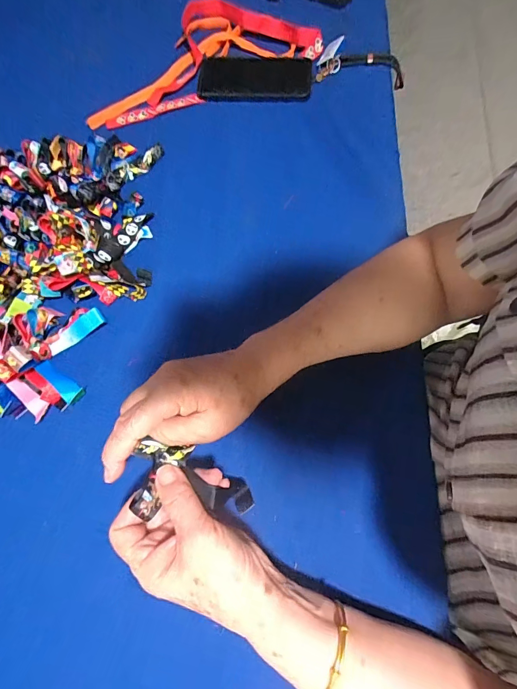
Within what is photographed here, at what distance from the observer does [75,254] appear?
16.48 inches

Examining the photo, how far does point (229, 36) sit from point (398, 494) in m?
0.687

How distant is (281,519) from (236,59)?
644 millimetres

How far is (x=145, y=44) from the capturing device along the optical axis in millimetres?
750

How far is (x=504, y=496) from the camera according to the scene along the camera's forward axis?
0.646 feet

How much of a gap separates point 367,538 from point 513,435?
0.190 meters

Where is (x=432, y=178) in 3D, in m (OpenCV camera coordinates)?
(0.671, -0.640, 1.398)

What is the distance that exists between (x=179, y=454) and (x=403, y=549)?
227mm

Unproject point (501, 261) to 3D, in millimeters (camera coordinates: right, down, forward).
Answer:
(183, -62, 270)

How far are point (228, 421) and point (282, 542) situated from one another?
13.7cm

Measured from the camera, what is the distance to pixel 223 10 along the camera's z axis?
1.912 feet

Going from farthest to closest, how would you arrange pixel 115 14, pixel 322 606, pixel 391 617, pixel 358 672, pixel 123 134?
pixel 115 14 → pixel 123 134 → pixel 391 617 → pixel 322 606 → pixel 358 672

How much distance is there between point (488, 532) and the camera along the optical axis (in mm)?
203

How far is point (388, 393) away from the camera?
1.426ft

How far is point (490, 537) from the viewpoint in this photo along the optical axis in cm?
20.1

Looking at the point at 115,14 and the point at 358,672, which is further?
the point at 115,14

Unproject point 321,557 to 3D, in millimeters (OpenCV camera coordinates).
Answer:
(58, 198, 333)

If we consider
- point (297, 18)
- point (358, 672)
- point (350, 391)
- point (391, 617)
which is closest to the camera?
point (358, 672)

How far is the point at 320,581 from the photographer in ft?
1.070

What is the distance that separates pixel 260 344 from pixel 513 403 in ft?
0.644

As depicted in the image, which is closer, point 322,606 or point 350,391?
point 322,606

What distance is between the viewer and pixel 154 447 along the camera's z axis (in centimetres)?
30.7

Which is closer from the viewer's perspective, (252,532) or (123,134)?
(252,532)
